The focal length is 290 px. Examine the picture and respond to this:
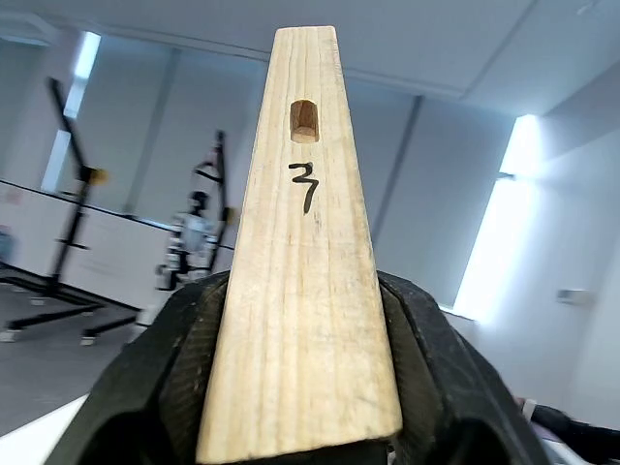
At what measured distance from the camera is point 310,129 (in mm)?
115

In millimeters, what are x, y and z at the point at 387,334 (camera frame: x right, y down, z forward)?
(19, 19, 71)

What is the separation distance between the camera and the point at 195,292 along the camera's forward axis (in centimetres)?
7.4

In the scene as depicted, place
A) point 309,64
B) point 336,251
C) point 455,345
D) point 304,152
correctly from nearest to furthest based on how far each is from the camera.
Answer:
point 455,345
point 336,251
point 304,152
point 309,64

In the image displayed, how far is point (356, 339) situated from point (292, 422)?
2.2cm

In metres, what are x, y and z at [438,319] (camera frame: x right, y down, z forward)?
(0.028, 0.014, 0.065)

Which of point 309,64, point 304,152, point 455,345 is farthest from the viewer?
point 309,64

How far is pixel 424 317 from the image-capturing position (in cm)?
6.5

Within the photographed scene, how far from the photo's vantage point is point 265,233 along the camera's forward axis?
87mm

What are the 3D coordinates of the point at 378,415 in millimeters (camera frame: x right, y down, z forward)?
(14, 33, 61)

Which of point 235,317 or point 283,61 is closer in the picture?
point 235,317

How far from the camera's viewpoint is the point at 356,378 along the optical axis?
0.212ft

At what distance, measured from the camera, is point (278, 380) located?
6.5cm

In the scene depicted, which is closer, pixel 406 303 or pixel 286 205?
pixel 406 303

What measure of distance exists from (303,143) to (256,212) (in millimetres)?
34

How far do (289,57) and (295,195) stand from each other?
0.085 meters

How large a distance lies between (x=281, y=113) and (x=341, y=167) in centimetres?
3.7

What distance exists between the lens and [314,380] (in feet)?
0.212

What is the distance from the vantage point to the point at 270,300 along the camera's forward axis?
2.96 inches

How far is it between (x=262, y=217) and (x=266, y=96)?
63 millimetres

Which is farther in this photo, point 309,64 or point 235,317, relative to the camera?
point 309,64

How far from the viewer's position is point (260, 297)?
7.6cm

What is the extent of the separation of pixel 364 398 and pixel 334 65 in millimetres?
135
